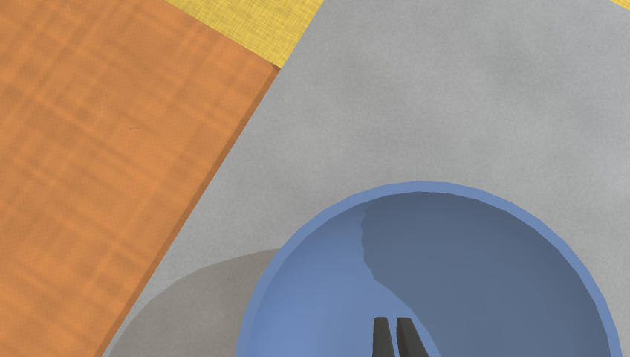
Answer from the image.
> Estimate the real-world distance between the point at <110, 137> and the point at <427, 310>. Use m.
0.118
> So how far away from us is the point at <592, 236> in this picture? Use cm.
18.3
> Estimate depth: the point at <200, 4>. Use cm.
107.5
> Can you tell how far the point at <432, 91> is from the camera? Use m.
0.191
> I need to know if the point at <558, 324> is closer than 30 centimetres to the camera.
Yes
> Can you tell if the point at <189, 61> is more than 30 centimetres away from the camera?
No
